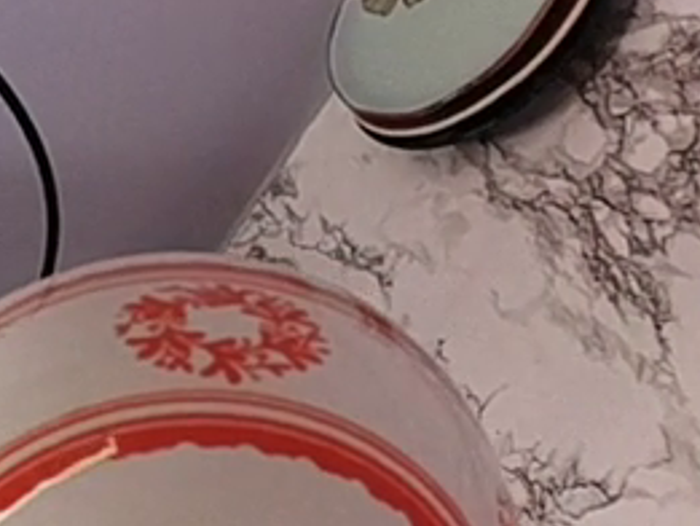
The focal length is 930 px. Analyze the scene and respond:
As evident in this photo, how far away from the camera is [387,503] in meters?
0.110

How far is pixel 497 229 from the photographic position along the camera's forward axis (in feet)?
1.636

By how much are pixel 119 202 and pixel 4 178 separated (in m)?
0.096

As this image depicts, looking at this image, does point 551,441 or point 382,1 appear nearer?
point 551,441

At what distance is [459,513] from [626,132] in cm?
37.6

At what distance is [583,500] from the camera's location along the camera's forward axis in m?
0.387

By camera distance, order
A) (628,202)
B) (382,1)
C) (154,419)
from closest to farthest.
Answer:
(154,419), (628,202), (382,1)

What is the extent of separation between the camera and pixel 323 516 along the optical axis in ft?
0.342

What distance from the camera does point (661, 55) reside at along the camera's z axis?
18.11 inches

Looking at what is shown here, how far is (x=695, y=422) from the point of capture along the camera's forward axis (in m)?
0.364

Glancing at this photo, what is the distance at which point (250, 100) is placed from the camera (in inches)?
28.90

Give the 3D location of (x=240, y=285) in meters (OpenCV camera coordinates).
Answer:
(-0.016, 0.003, 0.133)

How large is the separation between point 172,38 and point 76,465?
2.040ft

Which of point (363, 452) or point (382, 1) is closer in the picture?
point (363, 452)

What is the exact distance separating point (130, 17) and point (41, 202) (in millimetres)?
159

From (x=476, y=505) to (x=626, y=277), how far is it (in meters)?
0.321

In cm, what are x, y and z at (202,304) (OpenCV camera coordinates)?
(-2.0, 0.6, 12.7)

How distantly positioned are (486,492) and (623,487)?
0.891 ft

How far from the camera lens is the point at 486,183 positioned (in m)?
0.520

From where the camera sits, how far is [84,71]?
663 mm

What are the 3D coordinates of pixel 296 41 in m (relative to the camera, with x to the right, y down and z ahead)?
(-0.041, -0.178, 0.732)

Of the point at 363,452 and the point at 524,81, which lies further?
the point at 524,81

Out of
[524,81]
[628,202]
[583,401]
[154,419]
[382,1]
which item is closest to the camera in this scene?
[154,419]
